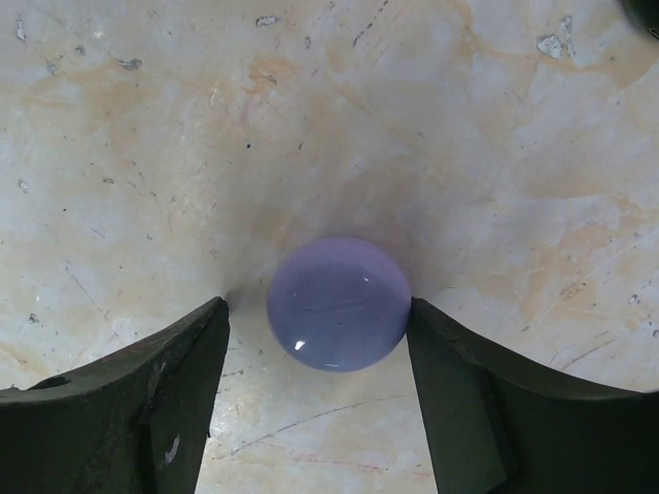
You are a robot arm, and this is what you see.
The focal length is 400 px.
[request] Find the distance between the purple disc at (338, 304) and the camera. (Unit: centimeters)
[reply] ~12.9cm
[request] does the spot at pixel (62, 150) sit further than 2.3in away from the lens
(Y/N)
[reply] Y
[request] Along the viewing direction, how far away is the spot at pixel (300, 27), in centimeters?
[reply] ~11.7cm
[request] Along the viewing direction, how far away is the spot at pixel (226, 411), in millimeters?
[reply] ~169mm
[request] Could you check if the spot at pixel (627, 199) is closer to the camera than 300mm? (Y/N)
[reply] Y
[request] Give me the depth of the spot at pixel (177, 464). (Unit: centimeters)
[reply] ~9.8cm
